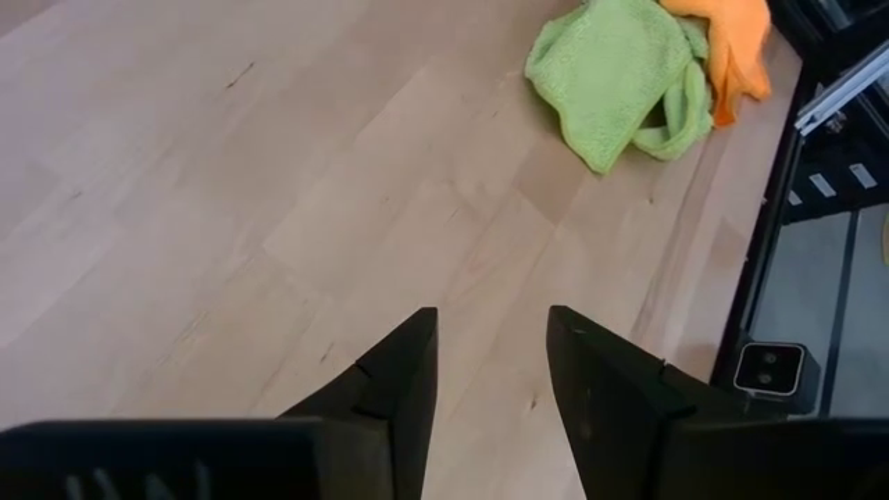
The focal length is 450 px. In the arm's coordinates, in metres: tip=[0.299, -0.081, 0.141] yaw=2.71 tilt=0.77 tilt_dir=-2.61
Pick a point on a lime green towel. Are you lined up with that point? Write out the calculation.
Lime green towel: pixel (613, 63)
Spot straight below the gripper: (333, 355)
Offset right in the picture ≈ 0.193 m
Offset up in the picture ≈ 0.221 m
Picture right, in the arm's axes = (cos(yaw), sin(yaw)) = (cos(2.71), sin(2.71)) = (-0.908, 0.418)
Picture up, in the arm's axes = (-sin(yaw), cos(yaw)) = (-0.418, -0.908)
Move = offset right × picture right + offset up × picture up = 0.193 × (-0.908, 0.418) + 0.221 × (-0.418, -0.908) = (-0.268, -0.120) m
Target = tip + move = (0.299, -0.081) + (-0.268, -0.120) = (0.031, -0.201) m
Length of the move = √((-0.268)² + (-0.120)²) = 0.294 m
Lined up (within 0.02 m)? 0.294 ≥ 0.02, so no
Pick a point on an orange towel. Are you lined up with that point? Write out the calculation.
Orange towel: pixel (736, 67)
Spot straight below the gripper: (333, 355)
Offset right in the picture ≈ 0.315 m
Offset up in the picture ≈ 0.242 m
Picture right, in the arm's axes = (cos(yaw), sin(yaw)) = (cos(2.71), sin(2.71)) = (-0.908, 0.418)
Picture up, in the arm's axes = (-sin(yaw), cos(yaw)) = (-0.418, -0.908)
Move = offset right × picture right + offset up × picture up = 0.315 × (-0.908, 0.418) + 0.242 × (-0.418, -0.908) = (-0.387, -0.088) m
Target = tip + move = (0.299, -0.081) + (-0.387, -0.088) = (-0.088, -0.169) m
Length of the move = √((-0.387)² + (-0.088)²) = 0.397 m
Lined up (within 0.02 m)? 0.397 ≥ 0.02, so no
